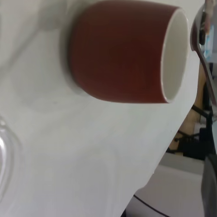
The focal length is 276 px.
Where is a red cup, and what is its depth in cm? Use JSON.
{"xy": [120, 54], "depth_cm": 21.6}
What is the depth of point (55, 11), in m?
0.227
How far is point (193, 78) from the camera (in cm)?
76.8
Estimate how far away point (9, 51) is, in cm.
19.3
